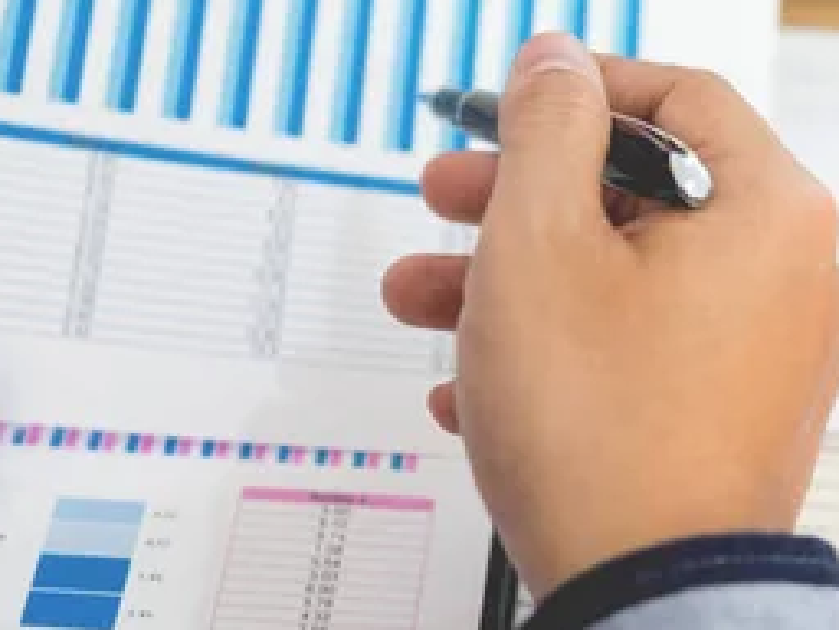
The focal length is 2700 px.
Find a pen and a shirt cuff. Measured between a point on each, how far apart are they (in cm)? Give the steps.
Pen: at (621, 162), depth ≈ 69.1 cm
Shirt cuff: at (666, 582), depth ≈ 62.9 cm
Difference across the image ≈ 9.9 cm
Depth difference = 69.1 - 62.9 = 6.2 cm
Total distance = sqrt(difference across the image^2 + depth difference^2) = sqrt(9.9^2 + 6.2^2) = 11.7 cm
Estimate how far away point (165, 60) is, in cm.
79.9
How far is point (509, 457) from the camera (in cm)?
65.4
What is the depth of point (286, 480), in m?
0.749
